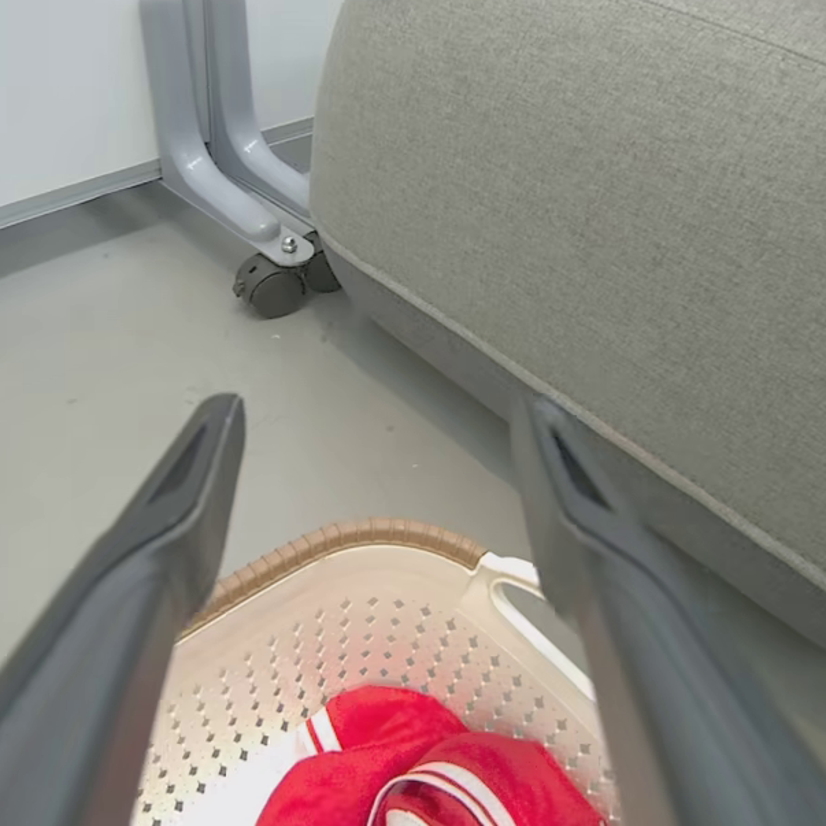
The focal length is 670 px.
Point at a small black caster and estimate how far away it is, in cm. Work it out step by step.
Pixel: (269, 285)
Edge pixels: (236, 275), (303, 303)
Apparent size = √((303 − 236)² + (303 − 275)²) = 73 px
Actual size ≈ 6.6 cm
Depth = focal length × actual size ÷ apparent size = 670 × 6.6 ÷ 73 = 60.6 cm
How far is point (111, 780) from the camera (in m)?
0.062
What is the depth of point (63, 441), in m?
0.504
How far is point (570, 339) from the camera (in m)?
0.388
